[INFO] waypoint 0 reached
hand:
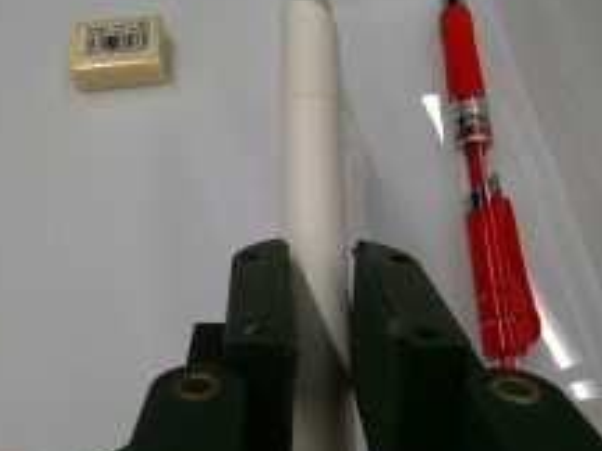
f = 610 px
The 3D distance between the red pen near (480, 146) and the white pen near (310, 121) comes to 10.4 centimeters.
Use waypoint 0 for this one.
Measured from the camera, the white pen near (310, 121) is 9.9 centimeters away.
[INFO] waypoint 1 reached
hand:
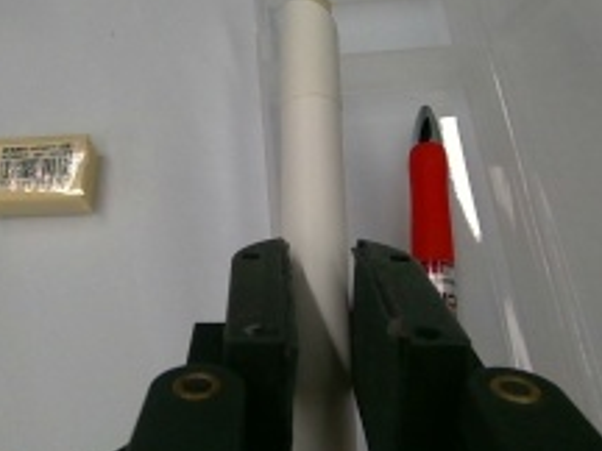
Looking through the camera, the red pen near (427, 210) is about 17.4 centimeters away.
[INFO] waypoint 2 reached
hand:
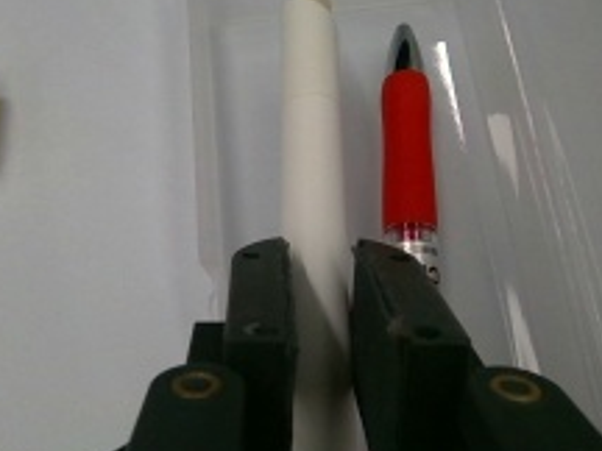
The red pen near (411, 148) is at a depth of 13.4 centimeters.
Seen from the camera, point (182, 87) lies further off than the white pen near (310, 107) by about 5.6 centimeters.
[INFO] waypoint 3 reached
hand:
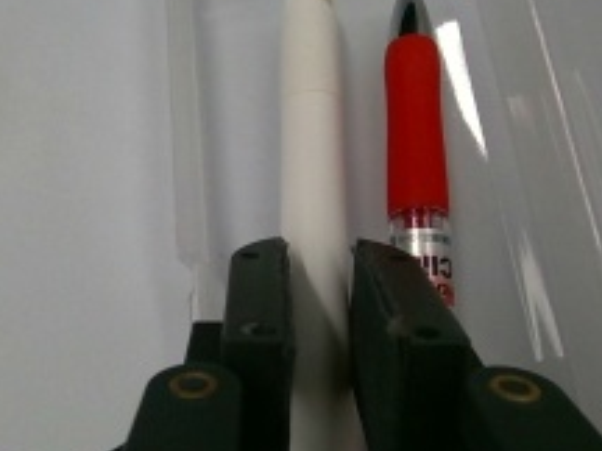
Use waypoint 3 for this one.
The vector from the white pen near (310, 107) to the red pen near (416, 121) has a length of 2.5 centimeters.
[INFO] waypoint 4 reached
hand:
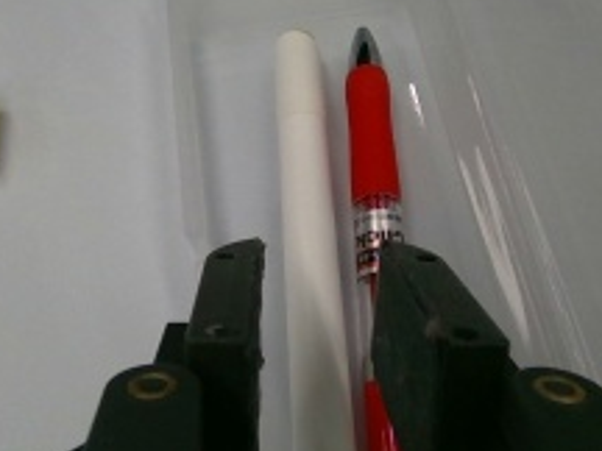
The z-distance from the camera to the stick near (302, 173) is 14.6 centimeters.
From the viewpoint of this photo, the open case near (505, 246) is 14.9 centimeters away.
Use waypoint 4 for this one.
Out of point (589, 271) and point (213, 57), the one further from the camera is point (213, 57).
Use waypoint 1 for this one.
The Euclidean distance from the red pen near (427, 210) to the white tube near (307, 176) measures 8.6 centimeters.
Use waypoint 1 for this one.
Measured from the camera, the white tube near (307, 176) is 9.5 centimeters away.
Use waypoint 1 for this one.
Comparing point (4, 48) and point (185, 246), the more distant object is point (4, 48).
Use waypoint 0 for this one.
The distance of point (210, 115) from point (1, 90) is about 8.0 centimeters.
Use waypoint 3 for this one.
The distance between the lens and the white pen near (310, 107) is 10.3 centimeters.
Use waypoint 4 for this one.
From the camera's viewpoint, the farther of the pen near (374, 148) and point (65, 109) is point (65, 109).
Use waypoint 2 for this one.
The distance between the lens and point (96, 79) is 15.7 centimeters.
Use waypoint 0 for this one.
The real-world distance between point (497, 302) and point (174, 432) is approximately 12.9 centimeters.
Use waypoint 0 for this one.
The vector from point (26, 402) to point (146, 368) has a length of 3.5 centimeters.
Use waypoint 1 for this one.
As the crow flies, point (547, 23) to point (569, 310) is 8.0 centimeters.
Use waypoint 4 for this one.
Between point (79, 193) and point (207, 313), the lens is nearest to point (207, 313).
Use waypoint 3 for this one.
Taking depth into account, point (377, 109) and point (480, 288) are 4.4 centimeters apart.
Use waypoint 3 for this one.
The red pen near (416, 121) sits 11.9 centimeters from the camera.
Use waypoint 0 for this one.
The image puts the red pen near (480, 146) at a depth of 18.9 centimeters.
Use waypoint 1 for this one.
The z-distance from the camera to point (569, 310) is 17.4 centimeters.
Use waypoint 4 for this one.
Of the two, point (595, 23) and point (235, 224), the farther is point (595, 23).
